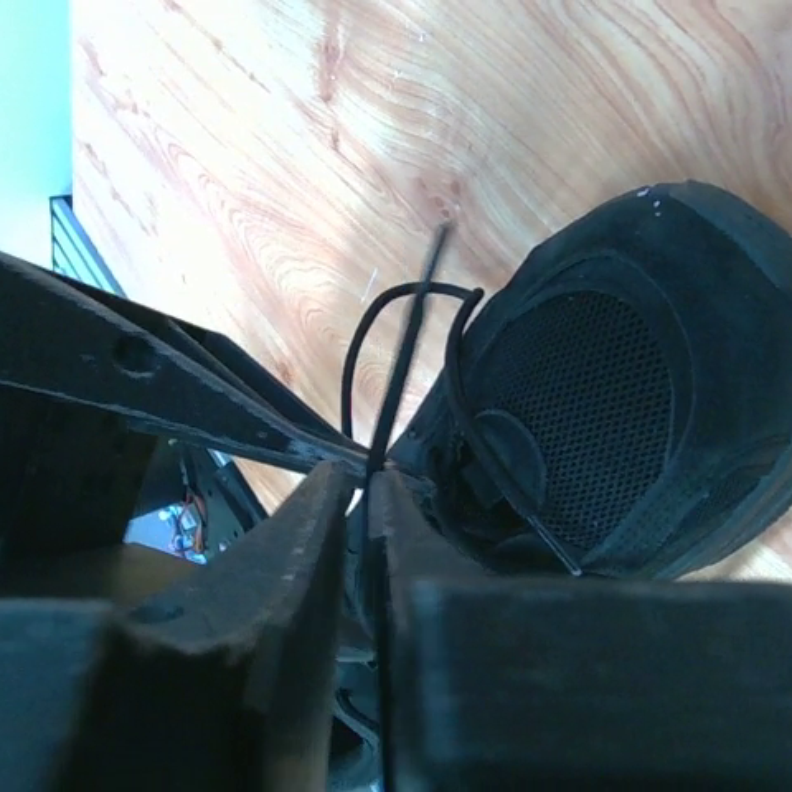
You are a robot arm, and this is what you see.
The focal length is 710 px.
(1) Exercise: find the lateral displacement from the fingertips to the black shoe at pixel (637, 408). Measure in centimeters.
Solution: 6 cm right
